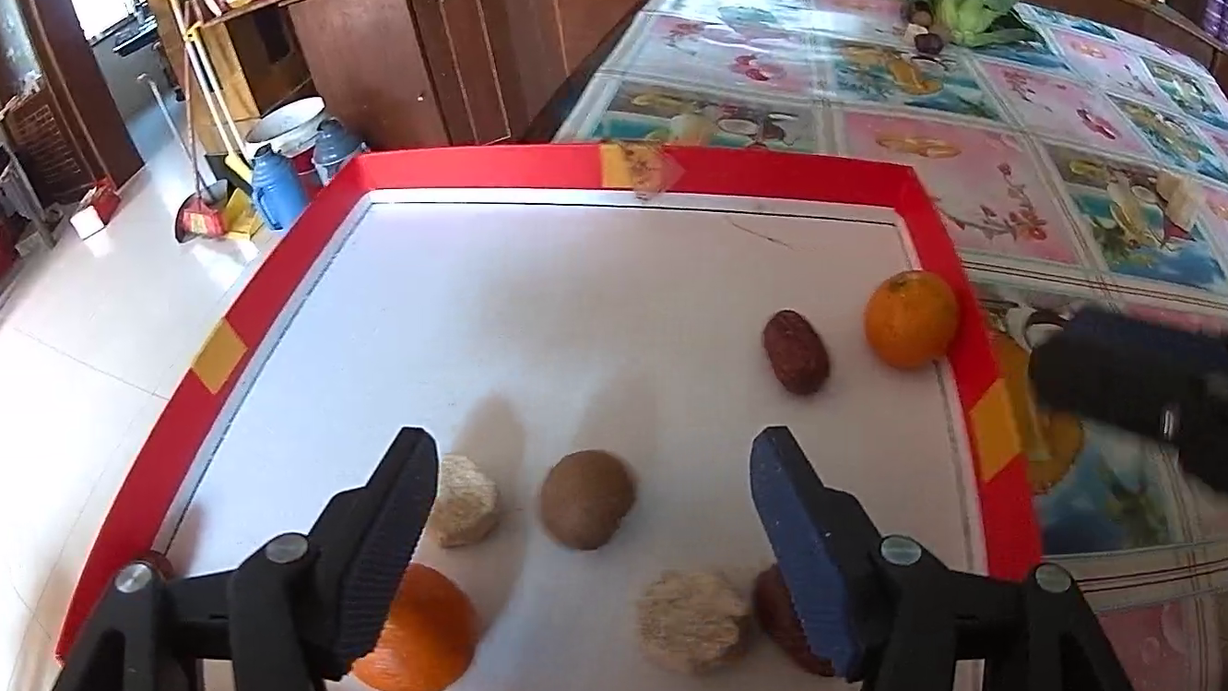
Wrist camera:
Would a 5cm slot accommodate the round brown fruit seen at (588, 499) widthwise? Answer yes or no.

yes

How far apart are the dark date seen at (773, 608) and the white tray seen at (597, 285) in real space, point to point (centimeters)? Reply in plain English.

The estimated distance from the white tray seen at (597, 285) to the dark date seen at (773, 608) is 12.6cm.

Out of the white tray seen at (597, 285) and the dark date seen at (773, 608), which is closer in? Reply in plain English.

Between the white tray seen at (597, 285) and the dark date seen at (773, 608), the lens is nearest to the dark date.

